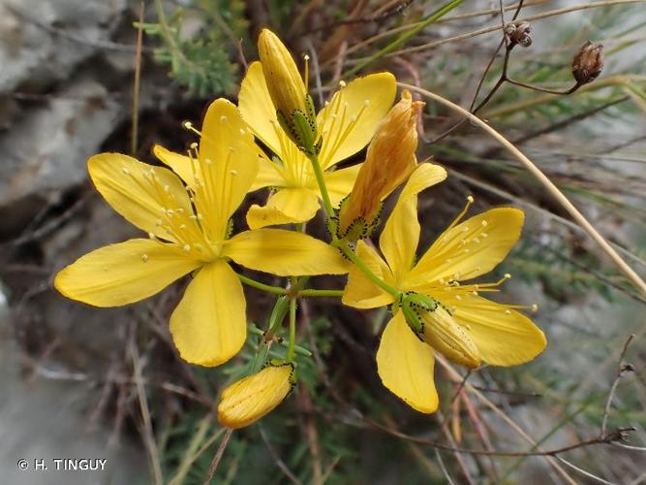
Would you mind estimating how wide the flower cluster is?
6 cm
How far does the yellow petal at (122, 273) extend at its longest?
2 cm
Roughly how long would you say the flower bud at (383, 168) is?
2 cm
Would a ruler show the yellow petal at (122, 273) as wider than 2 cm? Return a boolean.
false
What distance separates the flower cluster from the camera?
13 cm
